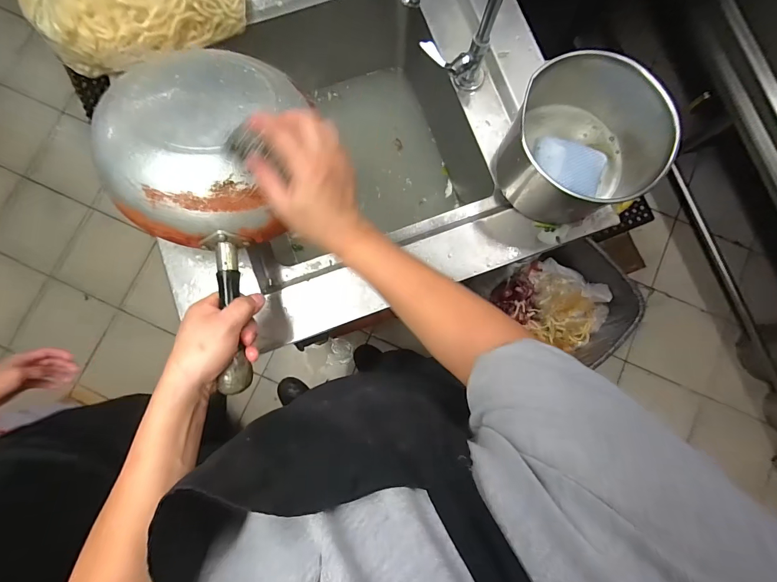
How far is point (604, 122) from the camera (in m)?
0.433
